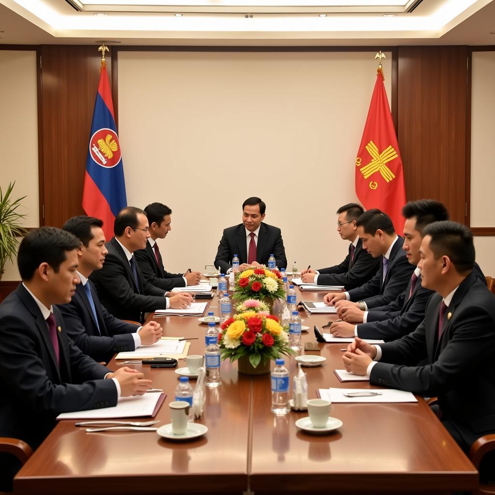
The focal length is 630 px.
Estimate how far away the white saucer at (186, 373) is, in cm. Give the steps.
Opposite edges: (174, 372), (198, 373)
Real size ≈ 10.6 cm
Size in pixels = √((198 - 174)² + (373 - 372)²) = 24 px
Depth = focal length × real size / size in pixels = 630 × 10.6 / 24 = 278.2 cm
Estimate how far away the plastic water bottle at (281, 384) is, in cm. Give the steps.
Opposite edges: (280, 358), (280, 416)
Real size ≈ 20.9 cm
Size in pixels = 416 - 358 = 58 px
Depth = focal length × real size / size in pixels = 630 × 20.9 / 58 = 227.0 cm
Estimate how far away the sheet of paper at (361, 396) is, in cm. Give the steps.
Opposite edges: (319, 395), (415, 397)
Real size ≈ 38.1 cm
Size in pixels = √((415 - 319)² + (397 - 395)²) = 96 px
Depth = focal length × real size / size in pixels = 630 × 38.1 / 96 = 250.0 cm
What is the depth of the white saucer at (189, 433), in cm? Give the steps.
Opposite edges: (156, 433), (208, 429)
Real size ≈ 17.0 cm
Size in pixels = √((208 - 156)² + (433 - 429)²) = 52 px
Depth = focal length × real size / size in pixels = 630 × 17.0 / 52 = 206.0 cm
